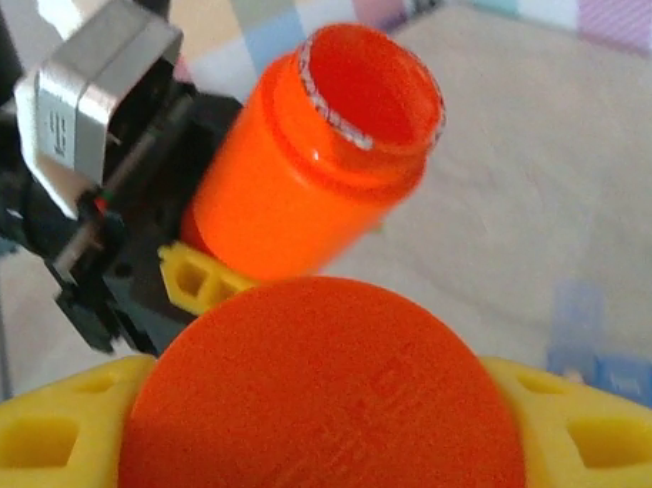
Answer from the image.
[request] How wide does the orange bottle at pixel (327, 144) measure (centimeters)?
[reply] ~4.7 centimeters
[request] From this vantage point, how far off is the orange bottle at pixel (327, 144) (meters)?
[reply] ~0.132 meters
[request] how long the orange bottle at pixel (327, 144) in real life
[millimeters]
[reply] ~81 millimeters
